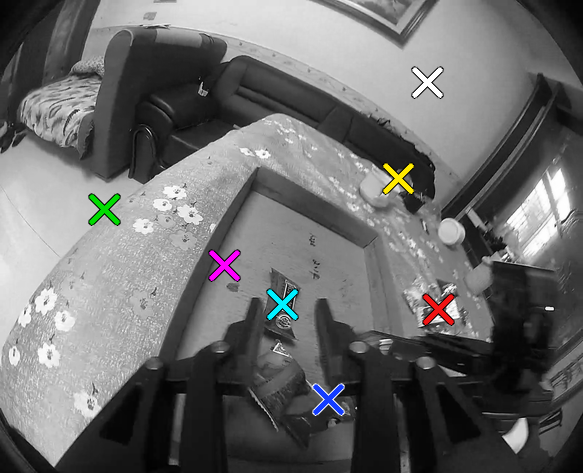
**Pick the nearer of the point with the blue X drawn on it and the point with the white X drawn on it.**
That would be the point with the blue X drawn on it.

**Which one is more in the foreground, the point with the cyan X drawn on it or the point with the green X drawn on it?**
Looks like the point with the cyan X drawn on it.

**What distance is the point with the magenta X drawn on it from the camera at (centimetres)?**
19.7cm.

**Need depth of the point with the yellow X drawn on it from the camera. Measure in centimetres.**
Close to 114.1cm.

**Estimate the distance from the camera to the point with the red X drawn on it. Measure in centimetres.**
The camera is 28.4cm from the point with the red X drawn on it.

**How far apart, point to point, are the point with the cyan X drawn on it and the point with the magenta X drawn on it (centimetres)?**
The distance is about 6.4cm.

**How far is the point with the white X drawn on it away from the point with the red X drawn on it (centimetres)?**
Around 179.8cm.

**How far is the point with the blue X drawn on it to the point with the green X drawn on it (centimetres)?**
Best guess: 130.7cm.

